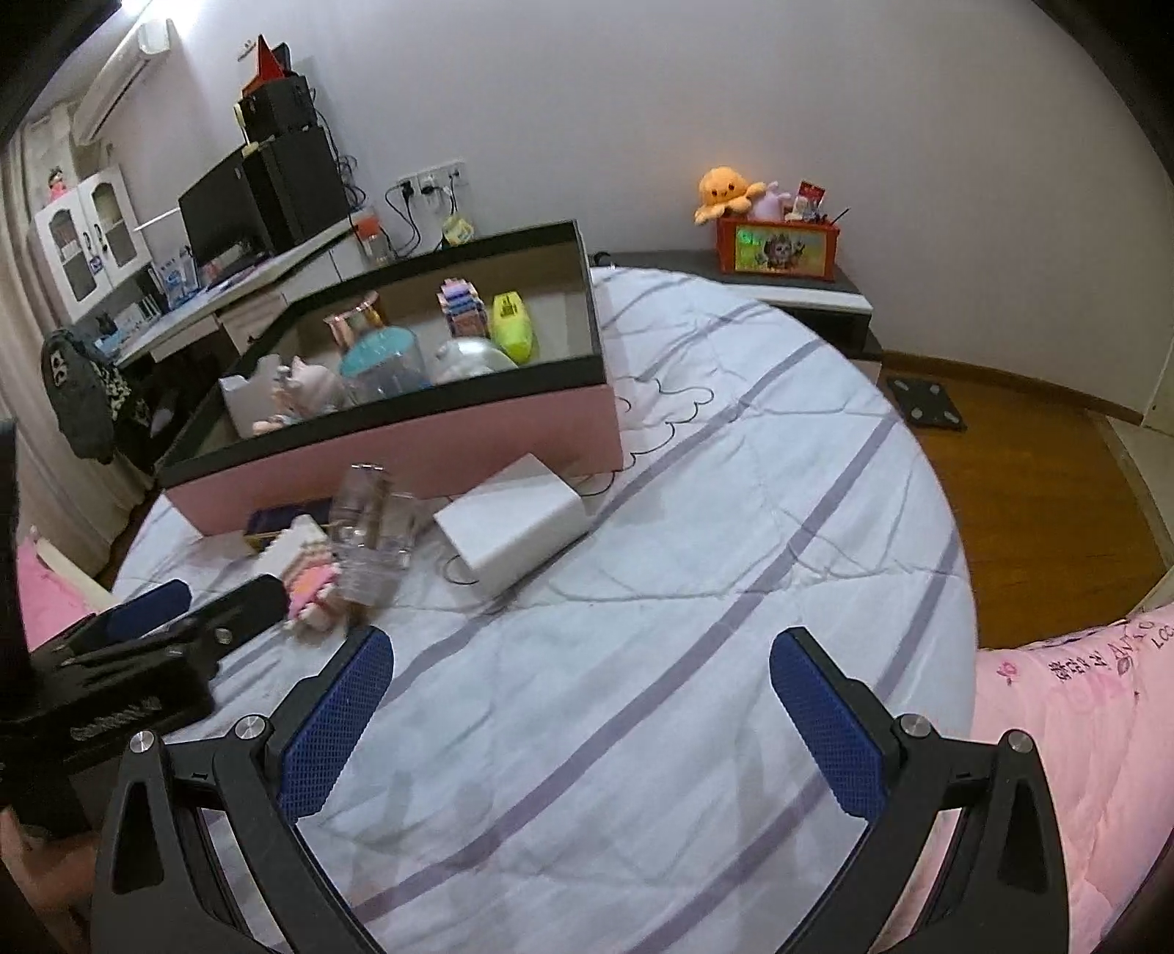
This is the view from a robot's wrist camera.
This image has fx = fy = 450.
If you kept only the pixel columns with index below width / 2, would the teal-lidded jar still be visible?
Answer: yes
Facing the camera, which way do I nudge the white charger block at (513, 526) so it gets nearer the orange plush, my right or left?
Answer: left
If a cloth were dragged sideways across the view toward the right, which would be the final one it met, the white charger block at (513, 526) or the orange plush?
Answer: the orange plush
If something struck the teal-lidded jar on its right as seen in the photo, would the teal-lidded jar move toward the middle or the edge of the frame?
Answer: the edge
